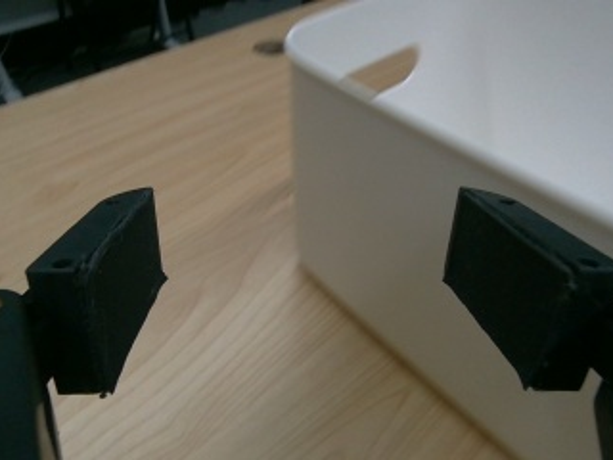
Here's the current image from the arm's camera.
what depth is pixel (535, 244) at
~7.7 centimeters
Straight-line distance, pixel (181, 363) to pixel (577, 163)?
~27.5 centimeters
Estimate the real-world distance between pixel (376, 322) and pixel (326, 171).
~9.4 centimeters
what is distance of pixel (577, 163) to the camera
~27.5 centimeters
